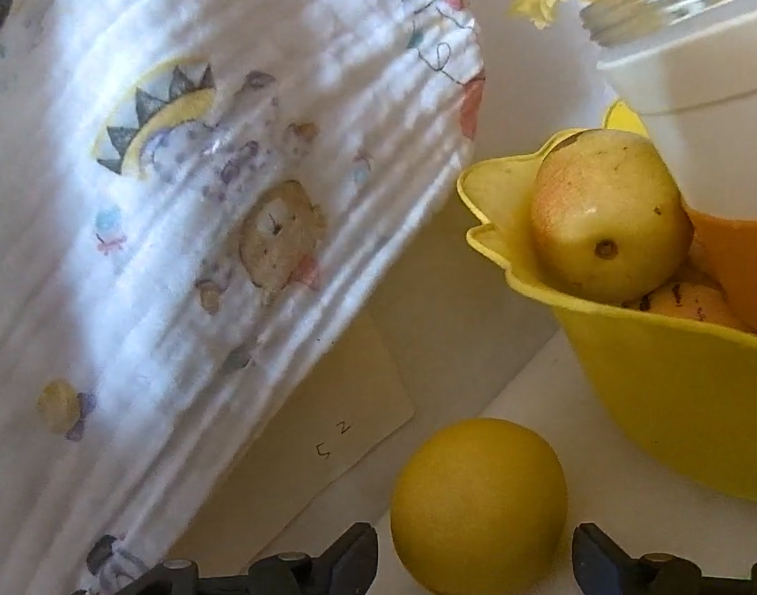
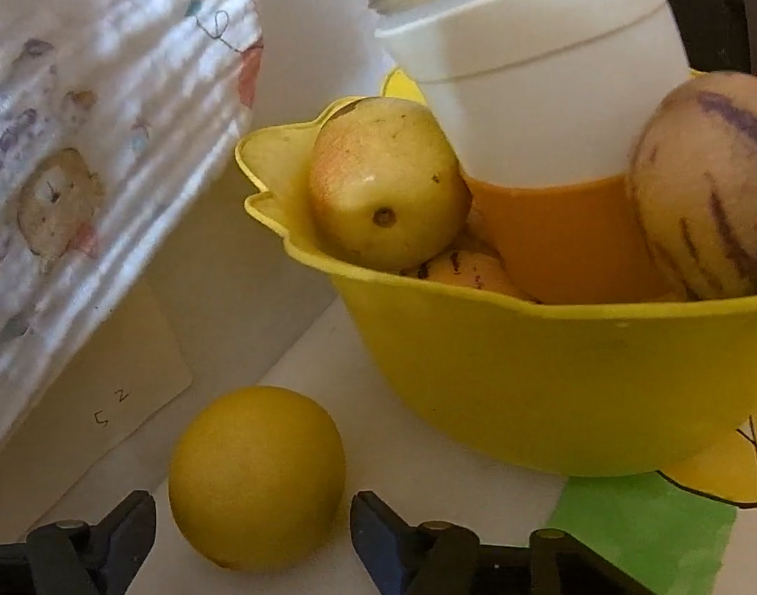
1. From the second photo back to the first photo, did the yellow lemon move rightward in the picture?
yes
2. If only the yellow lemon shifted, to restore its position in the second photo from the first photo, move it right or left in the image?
left
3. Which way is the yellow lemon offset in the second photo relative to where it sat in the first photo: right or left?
left
